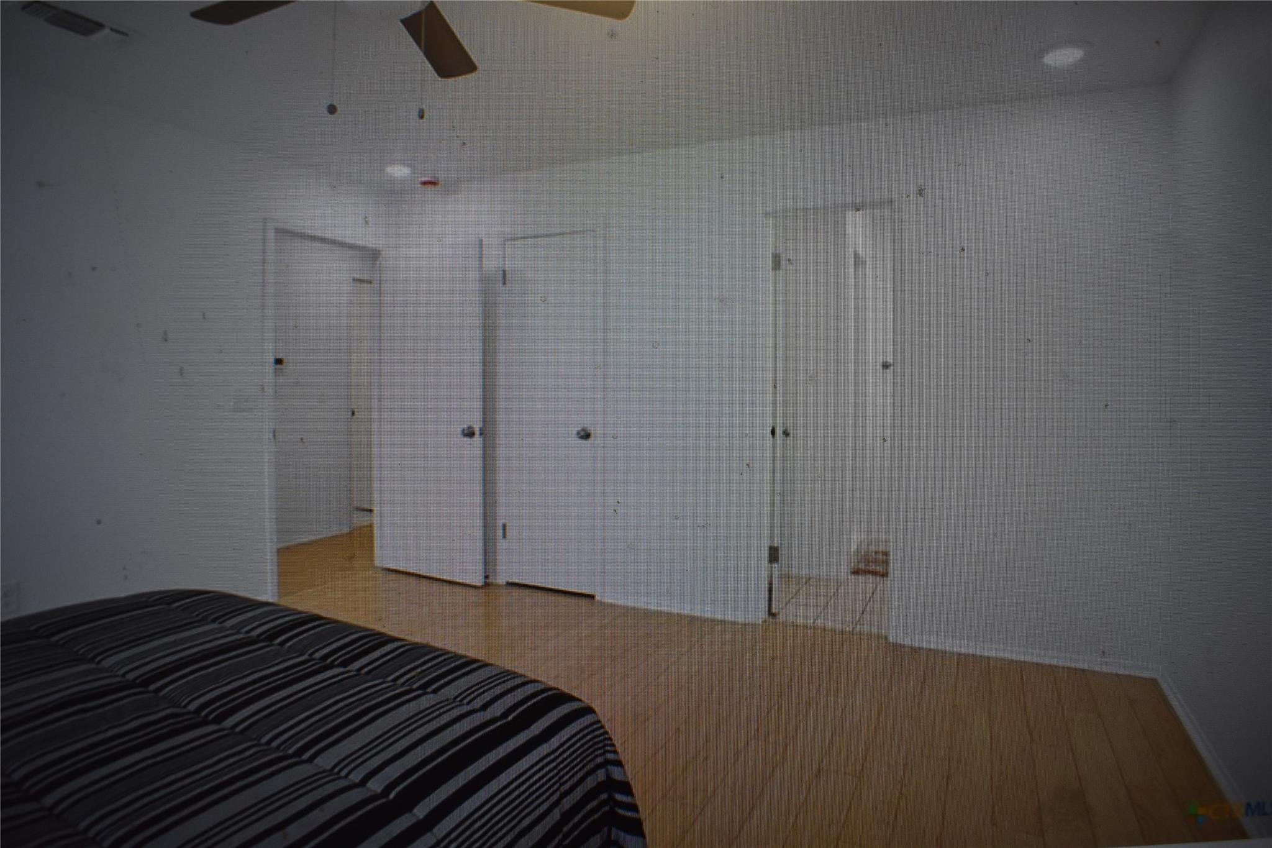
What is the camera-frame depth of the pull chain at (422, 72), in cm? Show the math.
Opposite edges: (422, 11), (421, 121)
Actual size parallel to the image plane ~ 25.8 cm
Apparent size = sqrt((422 - 421)**2 + (121 - 11)**2) = 110 px
Focal length ~ 950 px
Depth = focal length * actual size / apparent size = 950 * 25.8 / 110 = 222.8 cm
